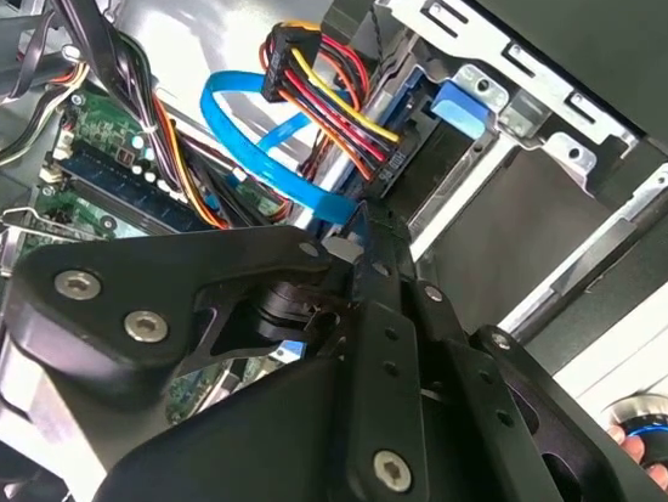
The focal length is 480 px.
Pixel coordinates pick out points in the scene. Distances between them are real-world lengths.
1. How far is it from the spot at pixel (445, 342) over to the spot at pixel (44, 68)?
Roughly 25.4 cm.
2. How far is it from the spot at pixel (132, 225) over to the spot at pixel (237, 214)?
Roughly 11.1 cm.
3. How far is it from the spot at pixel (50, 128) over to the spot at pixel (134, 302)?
Roughly 29.3 cm.
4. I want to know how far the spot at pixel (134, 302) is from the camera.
Roughly 7.8 cm.
